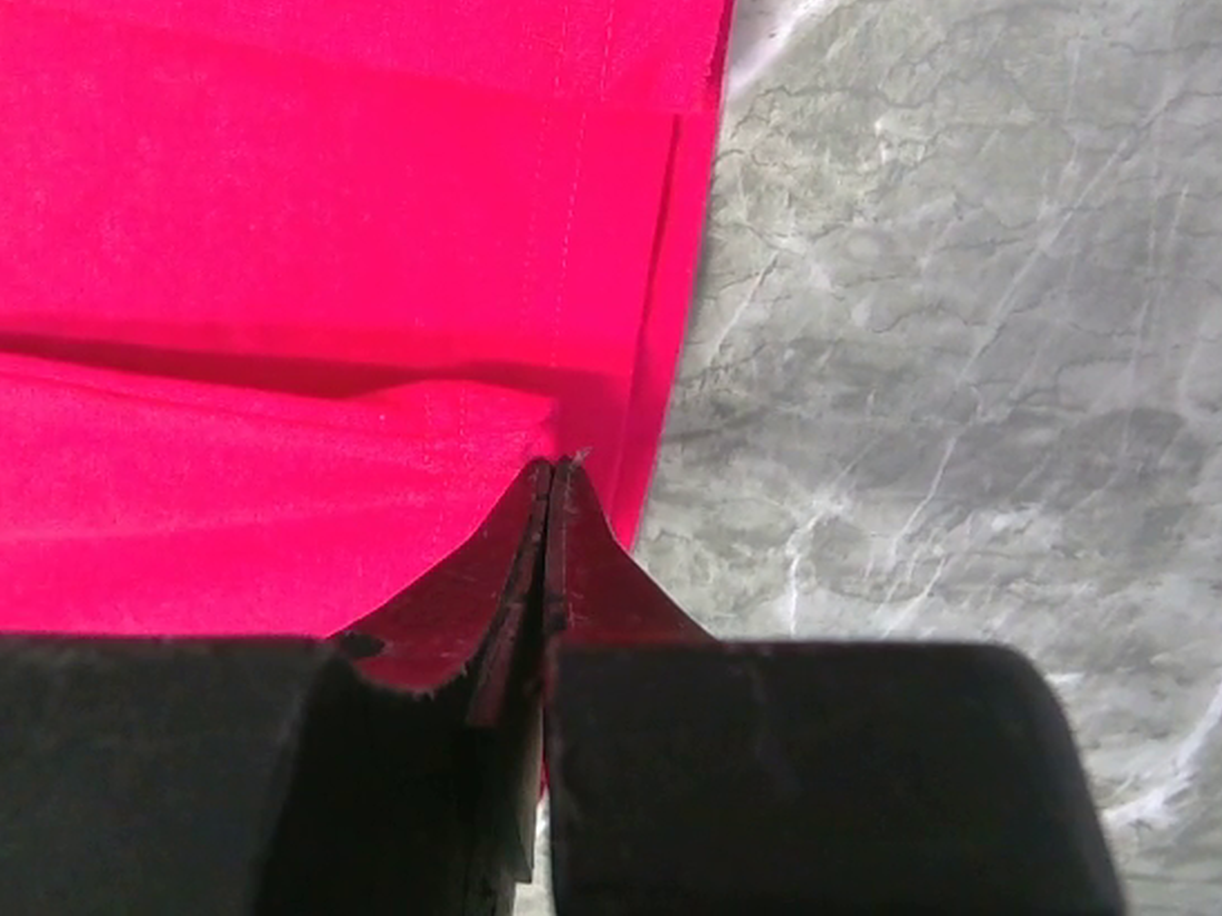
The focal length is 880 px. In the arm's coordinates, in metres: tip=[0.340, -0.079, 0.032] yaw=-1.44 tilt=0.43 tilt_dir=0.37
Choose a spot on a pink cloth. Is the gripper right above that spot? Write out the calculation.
Pink cloth: pixel (282, 166)
Spot straight below the gripper: (565, 440)
Error right in the picture ≈ -0.047 m
Error up in the picture ≈ 0.050 m
Picture right, in the arm's axes = (cos(yaw), sin(yaw)) = (cos(-1.44), sin(-1.44)) = (0.130, -0.991)
Picture up, in the arm's axes = (-sin(yaw), cos(yaw)) = (0.991, 0.130)
Move = error right × picture right + error up × picture up = -0.047 × (0.130, -0.991) + 0.050 × (0.991, 0.130) = (0.043, 0.053) m
New position = tip + move = (0.340, -0.079) + (0.043, 0.053) = (0.383, -0.026) m
Length of the move = √(0.043² + 0.053²) = 0.068 m
Lined up (within 0.02 m)? 0.068 ≥ 0.02, so no
